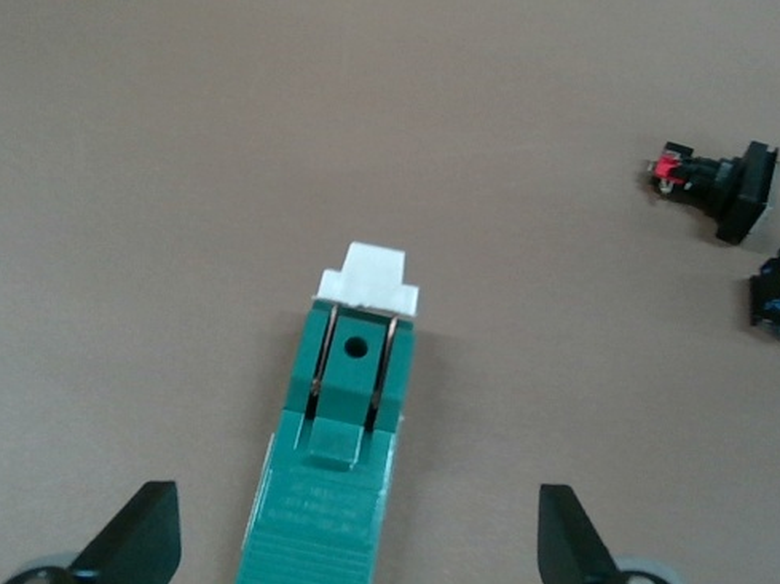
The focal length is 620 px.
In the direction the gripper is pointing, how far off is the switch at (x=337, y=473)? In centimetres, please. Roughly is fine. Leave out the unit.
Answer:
5
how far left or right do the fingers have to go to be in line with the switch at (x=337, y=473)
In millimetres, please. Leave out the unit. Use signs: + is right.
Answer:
-11
